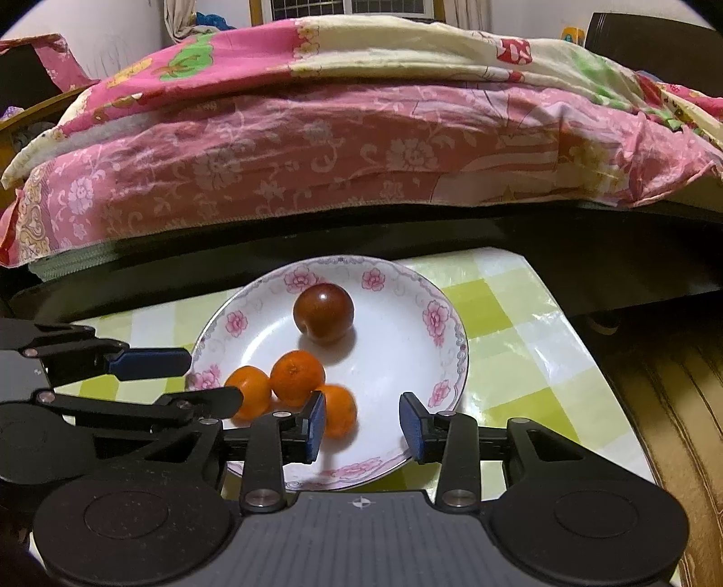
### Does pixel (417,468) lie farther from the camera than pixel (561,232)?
no

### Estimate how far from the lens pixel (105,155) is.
22.9 cm

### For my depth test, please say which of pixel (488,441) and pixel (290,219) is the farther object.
pixel (290,219)

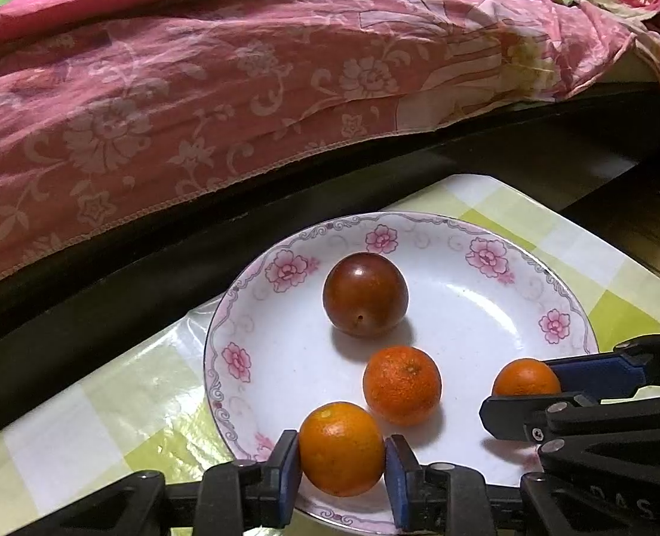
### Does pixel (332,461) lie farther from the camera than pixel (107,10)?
no

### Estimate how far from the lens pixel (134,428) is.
19.5 cm

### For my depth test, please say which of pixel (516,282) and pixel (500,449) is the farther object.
pixel (516,282)

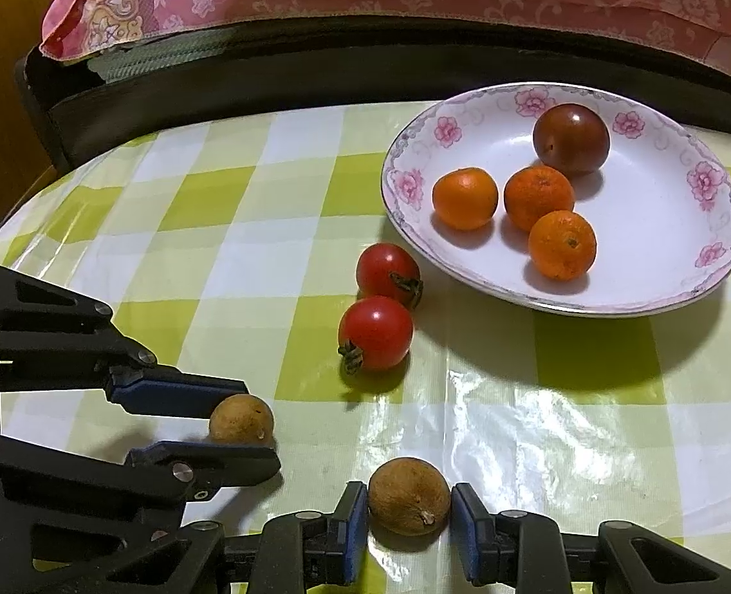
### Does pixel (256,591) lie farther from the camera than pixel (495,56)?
no

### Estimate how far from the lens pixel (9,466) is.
8.9 cm

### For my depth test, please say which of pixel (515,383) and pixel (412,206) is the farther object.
pixel (412,206)

